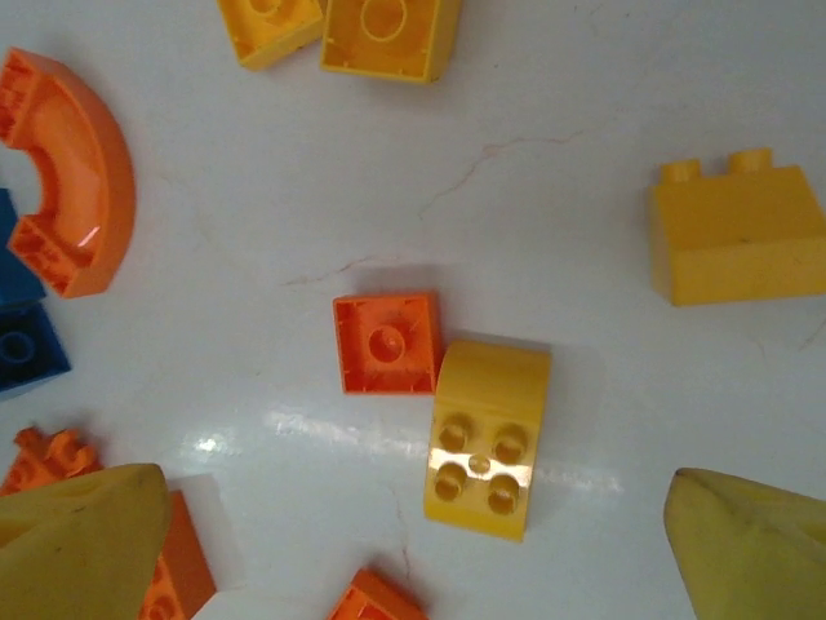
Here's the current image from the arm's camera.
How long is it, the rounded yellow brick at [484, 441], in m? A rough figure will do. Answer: It's 0.06 meters long.
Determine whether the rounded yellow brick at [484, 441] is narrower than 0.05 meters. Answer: yes
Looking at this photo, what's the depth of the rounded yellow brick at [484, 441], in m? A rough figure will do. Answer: The rounded yellow brick at [484, 441] sits about 0.15 meters away.
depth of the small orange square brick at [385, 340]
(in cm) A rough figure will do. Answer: Looks like 16 centimeters.
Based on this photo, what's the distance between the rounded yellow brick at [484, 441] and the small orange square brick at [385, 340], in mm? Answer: They're about 44 millimeters apart.
